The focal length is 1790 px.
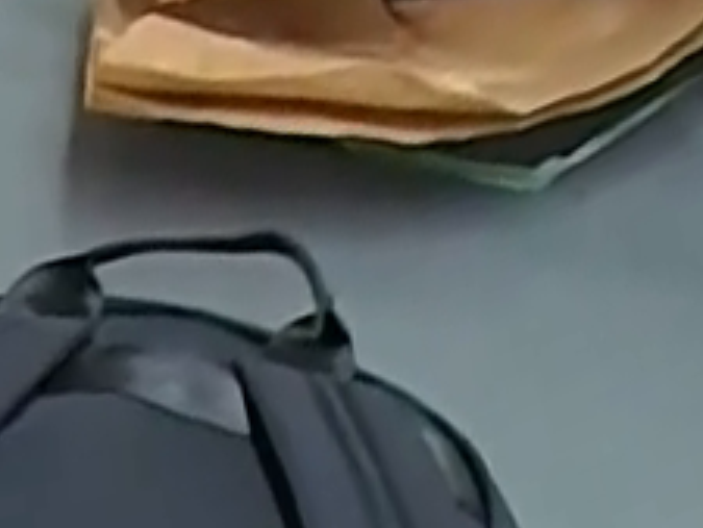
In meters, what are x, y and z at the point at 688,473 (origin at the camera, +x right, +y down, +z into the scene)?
(0.120, 0.074, 0.638)

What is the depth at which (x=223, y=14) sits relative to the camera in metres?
0.81

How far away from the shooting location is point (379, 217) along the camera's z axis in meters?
0.73

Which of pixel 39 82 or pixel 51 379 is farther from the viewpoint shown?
pixel 39 82

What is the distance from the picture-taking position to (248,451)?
0.56m

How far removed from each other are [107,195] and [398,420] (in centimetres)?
21.3

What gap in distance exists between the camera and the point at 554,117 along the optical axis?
75.0cm

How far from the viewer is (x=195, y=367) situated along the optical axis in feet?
1.95

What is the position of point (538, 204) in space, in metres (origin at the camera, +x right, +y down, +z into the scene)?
(0.079, -0.025, 0.751)

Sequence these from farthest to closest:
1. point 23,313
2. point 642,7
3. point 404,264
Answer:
1. point 642,7
2. point 404,264
3. point 23,313

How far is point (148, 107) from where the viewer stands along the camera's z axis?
74.2cm

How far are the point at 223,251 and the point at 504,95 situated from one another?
0.513 feet

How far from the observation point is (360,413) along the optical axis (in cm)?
58.6

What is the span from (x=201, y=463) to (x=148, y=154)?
0.22m

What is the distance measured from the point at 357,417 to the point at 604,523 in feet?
0.32

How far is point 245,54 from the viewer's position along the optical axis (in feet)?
2.47

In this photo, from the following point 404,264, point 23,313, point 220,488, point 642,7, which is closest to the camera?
point 220,488

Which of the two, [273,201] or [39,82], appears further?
[39,82]

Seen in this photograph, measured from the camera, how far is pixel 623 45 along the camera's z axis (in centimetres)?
79.4

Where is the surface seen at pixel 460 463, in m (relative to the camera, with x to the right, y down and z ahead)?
(0.035, 0.064, 0.584)

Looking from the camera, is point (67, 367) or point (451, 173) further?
point (451, 173)

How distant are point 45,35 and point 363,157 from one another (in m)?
0.20

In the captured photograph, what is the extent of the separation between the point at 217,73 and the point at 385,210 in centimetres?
9.1
